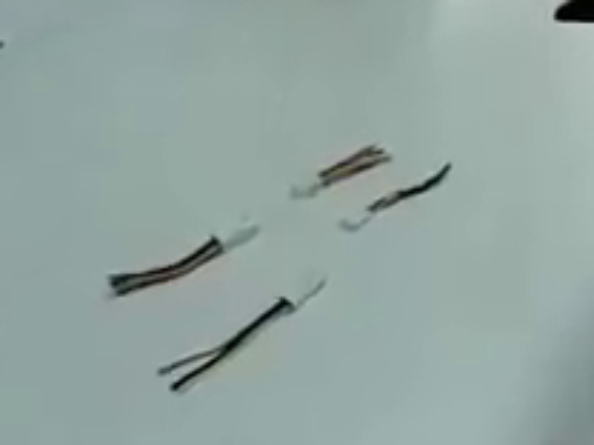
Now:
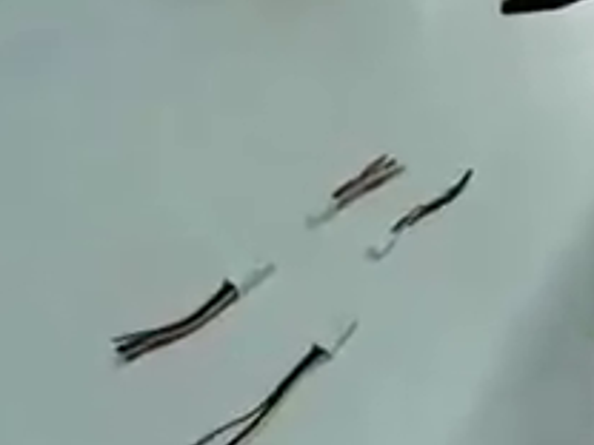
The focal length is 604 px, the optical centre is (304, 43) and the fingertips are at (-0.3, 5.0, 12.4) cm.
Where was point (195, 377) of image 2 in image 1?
[172, 314]
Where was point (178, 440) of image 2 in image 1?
[151, 364]
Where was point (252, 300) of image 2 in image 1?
[234, 255]
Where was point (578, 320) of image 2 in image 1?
[536, 306]
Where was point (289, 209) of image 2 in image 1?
[275, 182]
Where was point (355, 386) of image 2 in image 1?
[319, 338]
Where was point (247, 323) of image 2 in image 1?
[225, 273]
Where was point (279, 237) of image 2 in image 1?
[264, 205]
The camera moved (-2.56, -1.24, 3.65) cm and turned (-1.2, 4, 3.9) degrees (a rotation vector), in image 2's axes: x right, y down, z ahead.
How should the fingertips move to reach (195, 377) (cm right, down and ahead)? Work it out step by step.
Same point in image 1: (172, 314)
Lens distortion: too large to triangulate
Depth by eye ~ 23.0 cm
Right of the camera ~ -4.7 cm
Down from the camera ~ 14.5 cm
From the fingertips = (right, down, depth) - fingertips = (-4.7, 14.5, 23.0) - (-0.3, 5.0, 12.4) = (-4.4, 9.5, 10.6) cm
If I closed now, would that point be between the fingertips? no
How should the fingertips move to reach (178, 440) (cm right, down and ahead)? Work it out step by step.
Same point in image 1: (151, 364)
Lens distortion: too large to triangulate
Depth by eye ~ 20.1 cm
Right of the camera ~ -5.1 cm
Down from the camera ~ 16.0 cm
From the fingertips = (right, down, depth) - fingertips = (-5.1, 16.0, 20.1) - (-0.3, 5.0, 12.4) = (-4.8, 11.0, 7.7) cm
If I closed now, would that point be between the fingertips? no
